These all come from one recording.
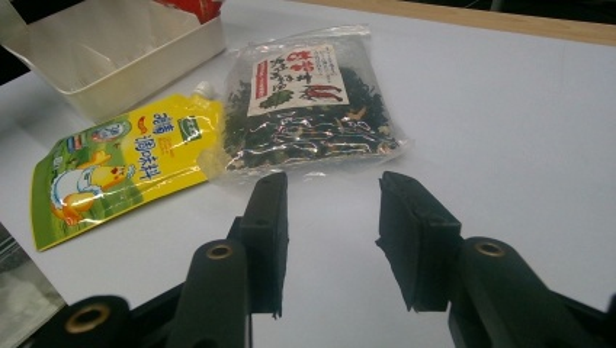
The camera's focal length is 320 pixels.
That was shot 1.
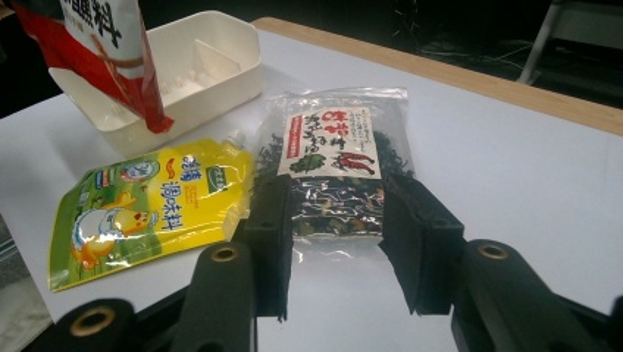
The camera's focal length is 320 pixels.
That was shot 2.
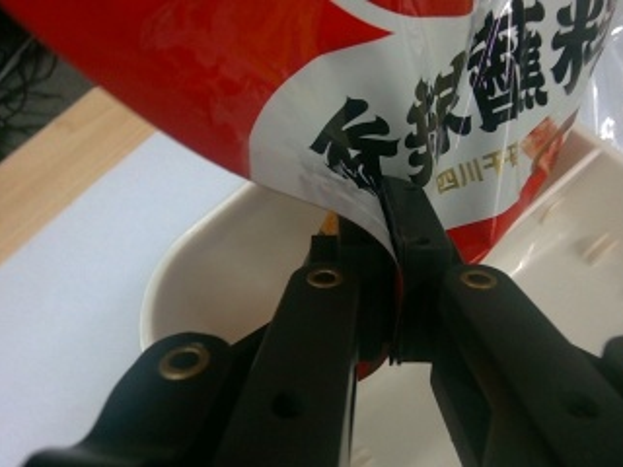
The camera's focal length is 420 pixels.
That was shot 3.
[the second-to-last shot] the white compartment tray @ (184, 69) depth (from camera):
502 mm.
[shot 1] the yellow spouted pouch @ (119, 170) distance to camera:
301 mm.
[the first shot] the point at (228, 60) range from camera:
444 mm.
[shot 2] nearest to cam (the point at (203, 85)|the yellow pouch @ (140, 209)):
The yellow pouch @ (140, 209).
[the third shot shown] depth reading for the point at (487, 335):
61 mm.
